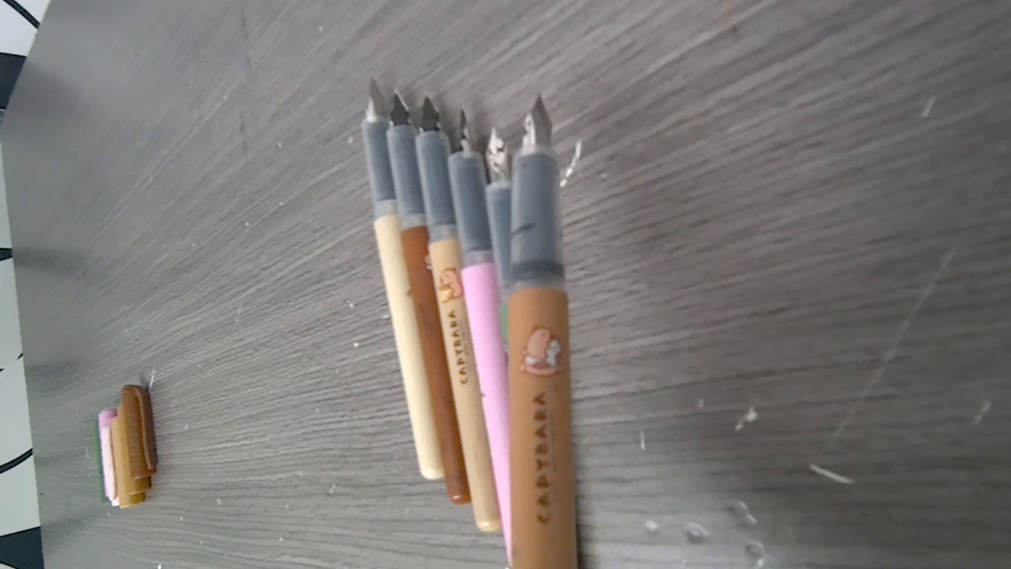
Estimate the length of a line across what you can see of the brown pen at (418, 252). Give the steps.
Actual size ≈ 13.1 cm
Edges: (394, 93), (456, 503)
Size in the image = √((456 - 394)² + (503 - 93)²) = 415 px
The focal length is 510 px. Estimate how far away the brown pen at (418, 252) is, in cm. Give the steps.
Depth = focal length × actual size / size in the image = 510 × 13.1 / 415 = 16.1 cm
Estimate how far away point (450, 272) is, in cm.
15.4
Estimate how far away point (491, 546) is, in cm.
16.1
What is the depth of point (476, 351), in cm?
14.7
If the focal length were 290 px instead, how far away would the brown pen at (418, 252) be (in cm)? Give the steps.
Depth = focal length × actual size / size in the image = 290 × 13.1 / 415 = 9.2 cm
